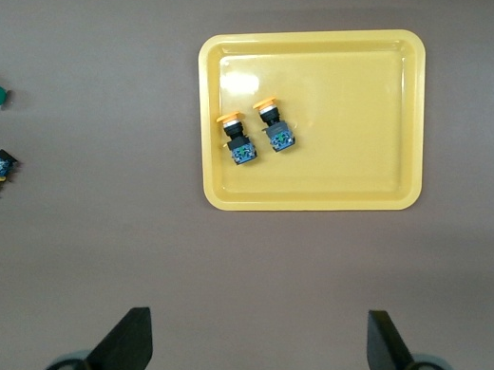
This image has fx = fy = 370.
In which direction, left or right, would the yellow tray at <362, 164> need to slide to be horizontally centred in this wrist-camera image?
Left
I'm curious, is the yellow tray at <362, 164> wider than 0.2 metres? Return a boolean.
True
